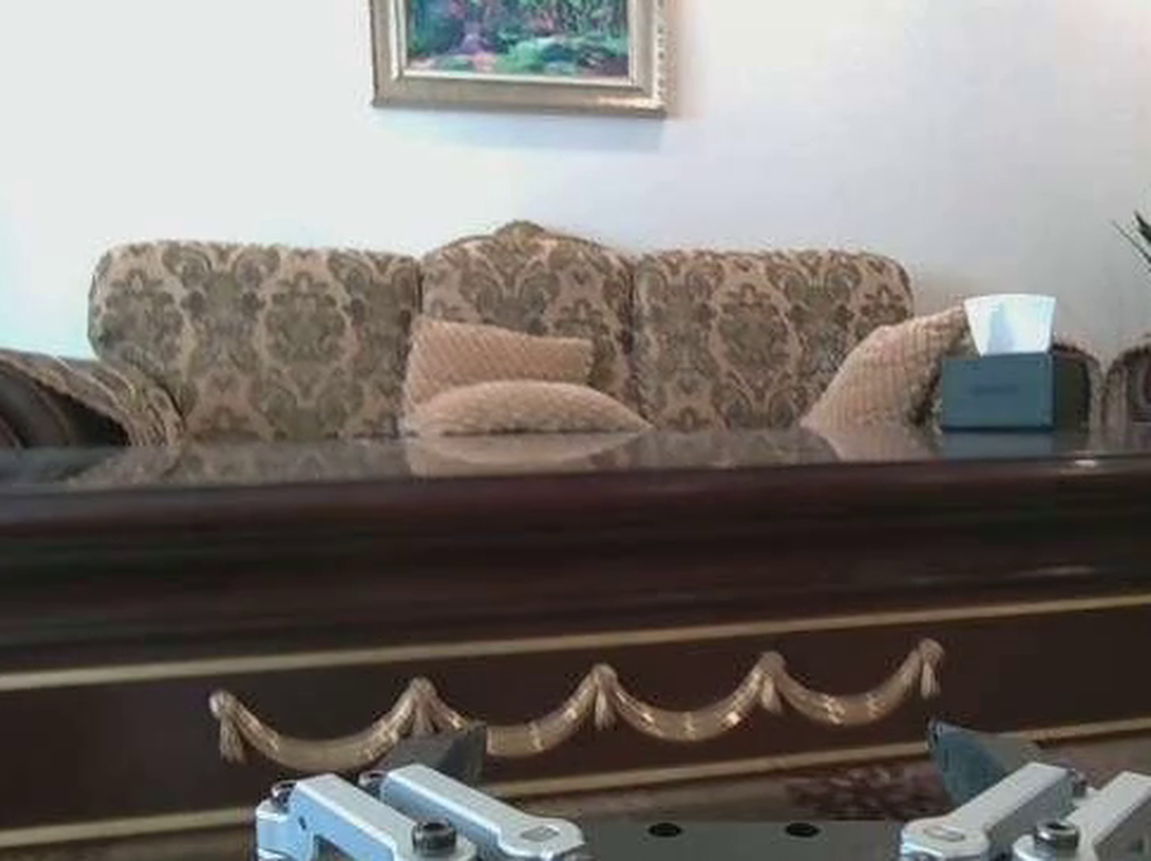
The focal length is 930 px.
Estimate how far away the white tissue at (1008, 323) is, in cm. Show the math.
Physical size ~ 8.8 cm
Edge pixels: (972, 325), (1053, 322)
Apparent size = sqrt((1053 - 972)**2 + (325 - 322)**2) = 81 px
Depth = focal length * physical size / apparent size = 930 * 8.8 / 81 = 101.0 cm
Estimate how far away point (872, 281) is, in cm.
248.7
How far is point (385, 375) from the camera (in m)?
2.260
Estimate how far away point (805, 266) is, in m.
2.468
